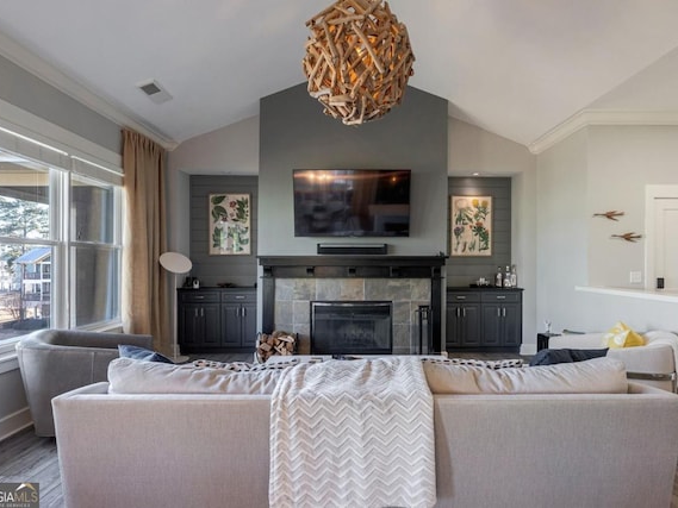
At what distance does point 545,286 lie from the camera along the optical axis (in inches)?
212

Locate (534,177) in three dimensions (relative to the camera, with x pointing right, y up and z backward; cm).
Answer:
(275, 107, -563)

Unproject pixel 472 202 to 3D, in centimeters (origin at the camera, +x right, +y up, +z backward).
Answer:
(199, 76, -597)

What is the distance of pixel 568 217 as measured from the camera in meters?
4.77

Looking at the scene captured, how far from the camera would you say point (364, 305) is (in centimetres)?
508

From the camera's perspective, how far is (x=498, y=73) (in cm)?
418

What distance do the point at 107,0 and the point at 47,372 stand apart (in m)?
2.69

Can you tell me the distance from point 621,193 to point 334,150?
10.9 feet

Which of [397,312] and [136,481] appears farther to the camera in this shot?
[397,312]

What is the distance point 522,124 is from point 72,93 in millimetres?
4930

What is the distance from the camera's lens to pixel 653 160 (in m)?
4.34

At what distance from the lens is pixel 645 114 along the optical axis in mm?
4256

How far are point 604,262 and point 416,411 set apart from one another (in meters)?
3.91

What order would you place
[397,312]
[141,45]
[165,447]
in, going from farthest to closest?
[397,312] > [141,45] > [165,447]

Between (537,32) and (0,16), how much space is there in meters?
4.00

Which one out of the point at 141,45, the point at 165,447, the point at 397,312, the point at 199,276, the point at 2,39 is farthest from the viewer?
the point at 199,276

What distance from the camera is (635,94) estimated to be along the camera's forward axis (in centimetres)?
383

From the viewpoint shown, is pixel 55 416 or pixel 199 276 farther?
pixel 199 276

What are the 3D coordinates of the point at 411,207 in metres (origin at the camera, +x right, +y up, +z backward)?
(0.94, 0.60, -5.19)

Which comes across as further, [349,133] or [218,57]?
[349,133]

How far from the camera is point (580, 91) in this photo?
3.94m

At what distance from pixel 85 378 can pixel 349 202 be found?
3262 millimetres

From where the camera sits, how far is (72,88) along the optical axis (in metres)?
3.68
